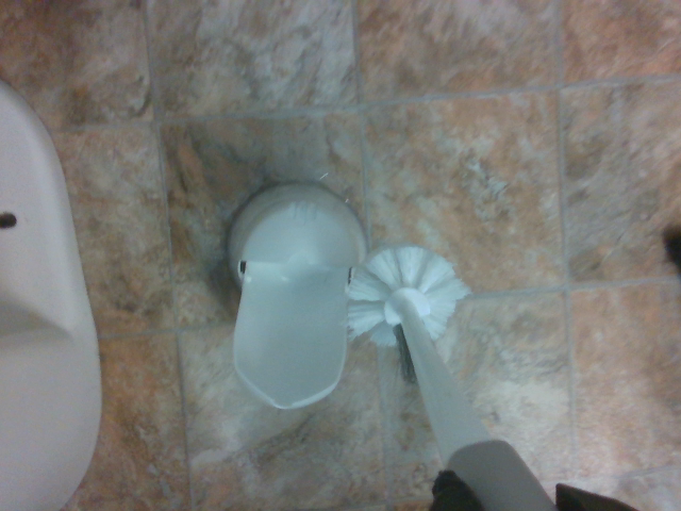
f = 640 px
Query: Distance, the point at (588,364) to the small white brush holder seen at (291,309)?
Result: 12.5 inches
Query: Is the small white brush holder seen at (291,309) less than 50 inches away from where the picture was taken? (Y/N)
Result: Y
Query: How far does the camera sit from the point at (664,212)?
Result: 25.2 inches
